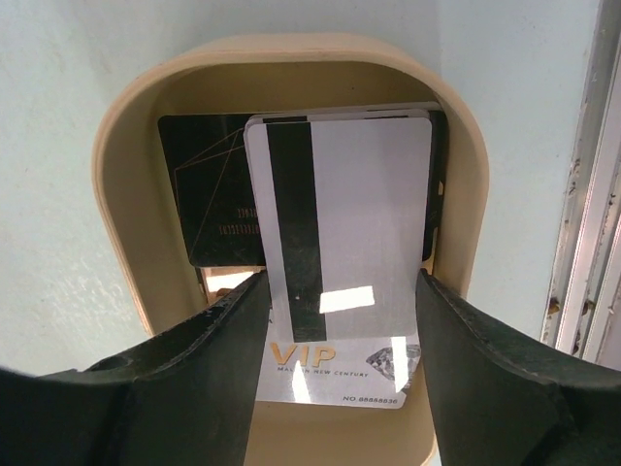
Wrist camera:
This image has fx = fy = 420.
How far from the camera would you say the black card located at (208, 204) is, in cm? 13.8 centimetres or so.
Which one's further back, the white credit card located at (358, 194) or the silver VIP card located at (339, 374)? The silver VIP card is further.
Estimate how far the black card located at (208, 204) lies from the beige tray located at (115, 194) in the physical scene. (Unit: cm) approx 3.0 centimetres
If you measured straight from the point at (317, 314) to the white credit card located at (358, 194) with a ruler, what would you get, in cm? Approximately 5.2 centimetres.
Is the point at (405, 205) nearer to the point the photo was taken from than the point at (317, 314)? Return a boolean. True
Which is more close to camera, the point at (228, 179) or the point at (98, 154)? The nearer one is the point at (98, 154).
